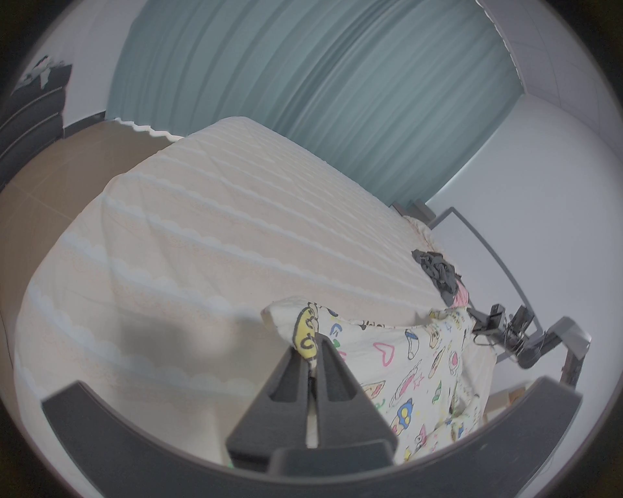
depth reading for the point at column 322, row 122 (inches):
42
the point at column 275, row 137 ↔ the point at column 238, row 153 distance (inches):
18
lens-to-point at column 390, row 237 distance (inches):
27
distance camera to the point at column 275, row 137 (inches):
30
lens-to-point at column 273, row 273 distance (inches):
9
